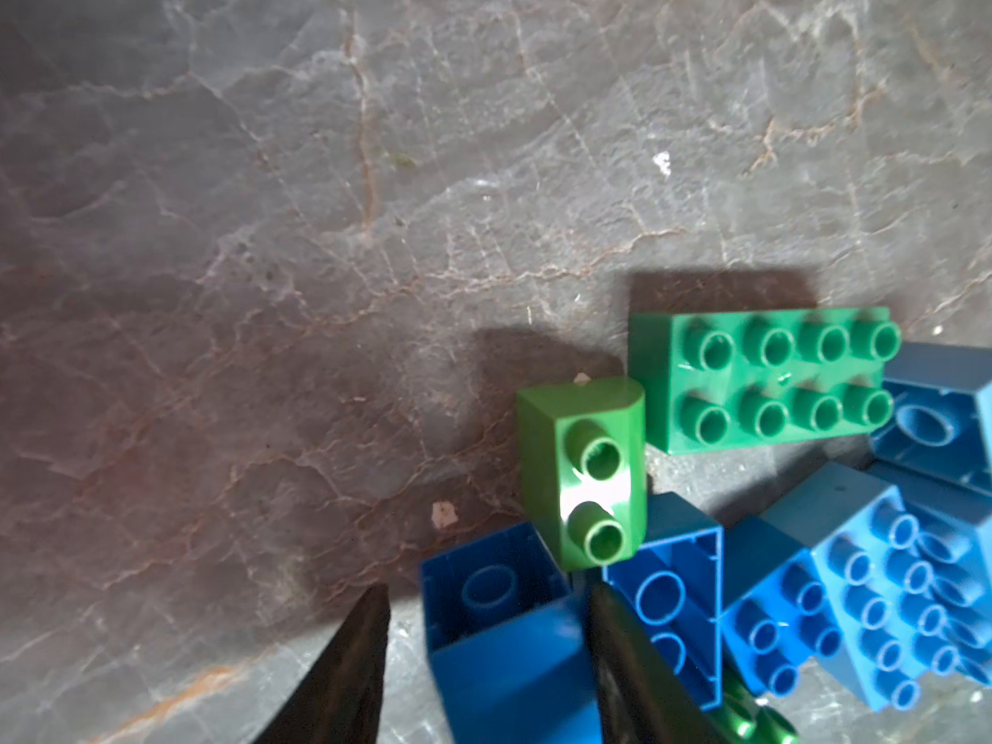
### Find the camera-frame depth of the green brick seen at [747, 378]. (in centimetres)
About 10.4 centimetres

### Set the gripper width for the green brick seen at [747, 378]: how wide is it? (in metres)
About 0.030 metres

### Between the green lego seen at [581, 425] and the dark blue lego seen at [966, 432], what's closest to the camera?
The green lego

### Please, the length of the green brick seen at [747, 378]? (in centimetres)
About 6.6 centimetres

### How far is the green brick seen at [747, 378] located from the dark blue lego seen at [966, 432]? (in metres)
About 0.070 metres

